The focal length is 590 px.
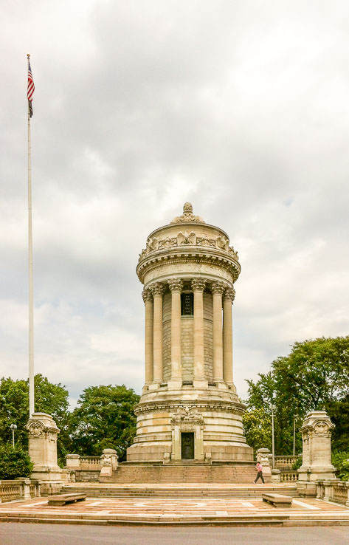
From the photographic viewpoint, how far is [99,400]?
244ft

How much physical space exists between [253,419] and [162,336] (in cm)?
2278

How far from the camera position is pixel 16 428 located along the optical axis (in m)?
62.9

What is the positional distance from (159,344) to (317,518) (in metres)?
35.9

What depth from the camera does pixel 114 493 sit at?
32969 mm

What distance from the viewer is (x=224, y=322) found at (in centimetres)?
5822

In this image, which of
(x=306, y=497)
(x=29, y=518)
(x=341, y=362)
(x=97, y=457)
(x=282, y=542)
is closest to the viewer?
(x=282, y=542)

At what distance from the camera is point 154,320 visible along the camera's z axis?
187ft

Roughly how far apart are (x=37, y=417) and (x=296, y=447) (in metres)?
49.4

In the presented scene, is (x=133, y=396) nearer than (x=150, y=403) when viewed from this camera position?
No

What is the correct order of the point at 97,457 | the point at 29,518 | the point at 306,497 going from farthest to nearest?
the point at 97,457, the point at 306,497, the point at 29,518

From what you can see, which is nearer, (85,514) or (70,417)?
(85,514)

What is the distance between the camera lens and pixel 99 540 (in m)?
15.9

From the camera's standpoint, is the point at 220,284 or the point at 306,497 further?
the point at 220,284

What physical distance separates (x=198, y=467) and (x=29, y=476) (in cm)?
1407

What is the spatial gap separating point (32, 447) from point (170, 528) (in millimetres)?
17950

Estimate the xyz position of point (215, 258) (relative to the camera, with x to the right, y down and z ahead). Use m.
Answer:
(3.94, -1.37, 56.59)

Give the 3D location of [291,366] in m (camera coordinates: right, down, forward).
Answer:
(12.45, 9.98, 63.03)

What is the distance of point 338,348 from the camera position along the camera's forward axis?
6100 centimetres

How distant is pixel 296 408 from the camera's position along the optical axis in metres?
65.2

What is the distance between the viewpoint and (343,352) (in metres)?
60.8

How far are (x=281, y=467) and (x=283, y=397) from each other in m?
16.3

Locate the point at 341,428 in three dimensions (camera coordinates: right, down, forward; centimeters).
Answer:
(1643, 1537, 5853)
